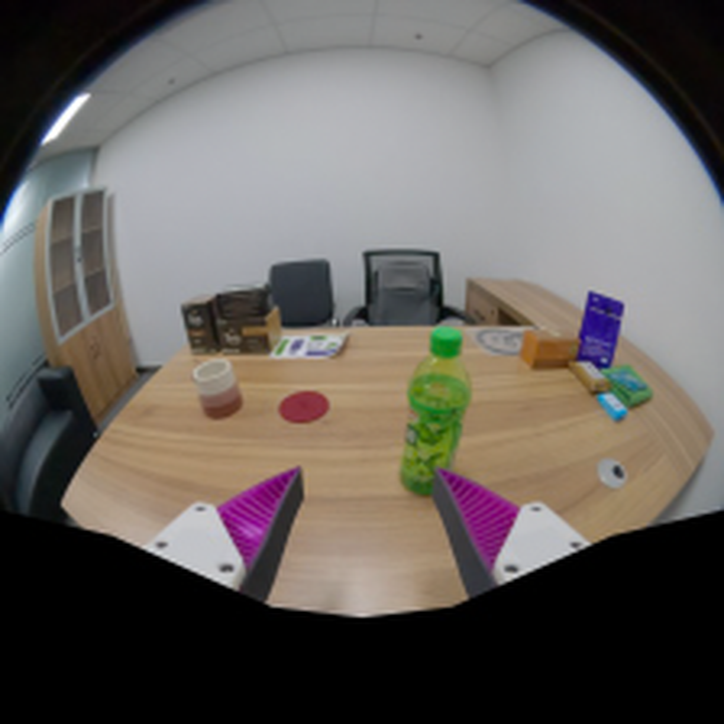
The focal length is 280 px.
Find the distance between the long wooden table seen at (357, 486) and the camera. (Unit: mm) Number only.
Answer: 333
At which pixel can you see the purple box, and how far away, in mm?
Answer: (599, 328), 524 millimeters
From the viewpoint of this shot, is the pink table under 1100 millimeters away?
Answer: Not visible.
